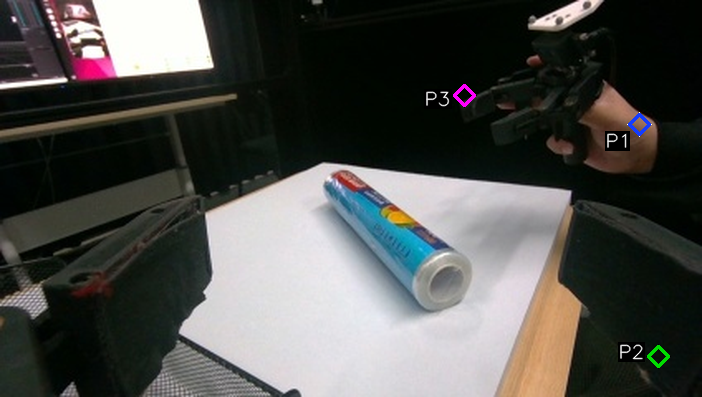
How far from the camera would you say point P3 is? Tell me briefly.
1.101m or so.

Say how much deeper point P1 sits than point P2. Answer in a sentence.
Point P1 sits 0.304m further back.

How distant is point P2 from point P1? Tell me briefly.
0.403m

